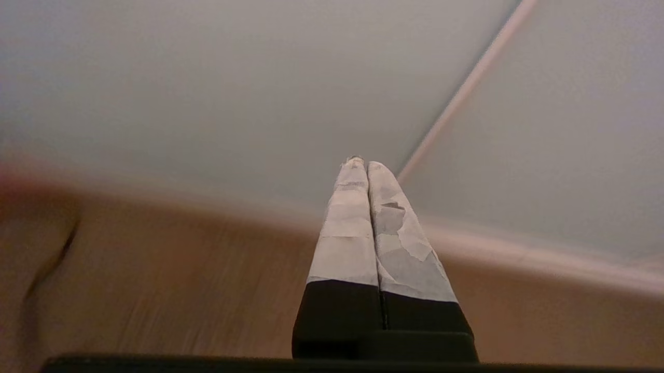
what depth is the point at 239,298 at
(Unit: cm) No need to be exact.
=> It's roughly 81 cm from the lens.
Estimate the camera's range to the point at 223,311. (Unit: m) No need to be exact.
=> The camera is 0.79 m from the point at 223,311.
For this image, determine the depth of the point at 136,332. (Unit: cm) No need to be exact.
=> About 74 cm.
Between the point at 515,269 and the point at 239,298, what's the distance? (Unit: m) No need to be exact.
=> About 0.69 m.
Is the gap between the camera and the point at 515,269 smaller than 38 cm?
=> No
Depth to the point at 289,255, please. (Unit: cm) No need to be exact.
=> Roughly 89 cm from the viewpoint.
